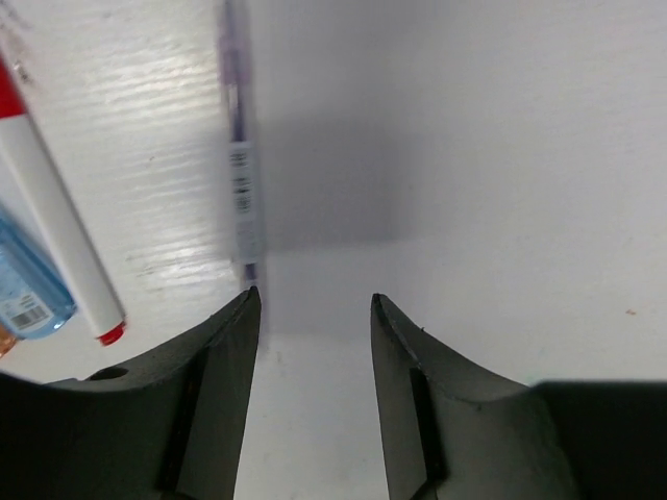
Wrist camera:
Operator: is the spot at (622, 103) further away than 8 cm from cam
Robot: Yes.
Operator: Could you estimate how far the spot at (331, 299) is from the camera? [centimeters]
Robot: 18.7
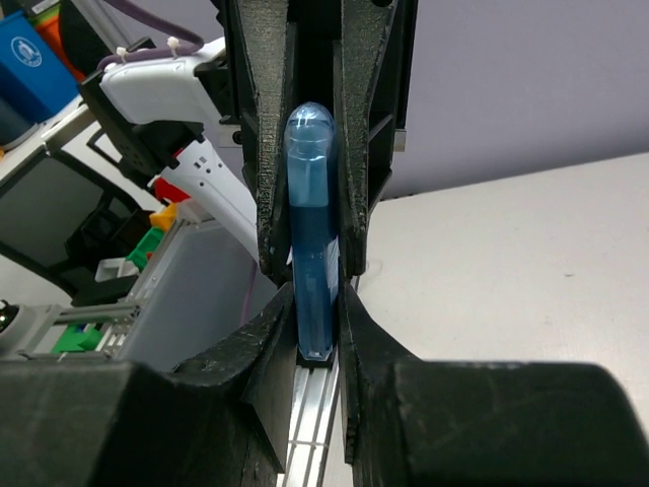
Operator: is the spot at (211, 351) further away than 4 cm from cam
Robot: Yes.
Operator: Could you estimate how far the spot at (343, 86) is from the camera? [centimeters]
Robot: 10.6
